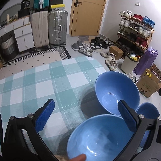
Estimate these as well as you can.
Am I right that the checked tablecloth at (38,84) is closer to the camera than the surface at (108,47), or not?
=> yes
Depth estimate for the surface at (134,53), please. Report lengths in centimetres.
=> 126 cm
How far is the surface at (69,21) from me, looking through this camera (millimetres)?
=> 1694 mm
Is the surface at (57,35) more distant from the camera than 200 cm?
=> no
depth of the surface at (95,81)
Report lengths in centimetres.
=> 39 cm
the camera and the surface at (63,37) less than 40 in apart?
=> no
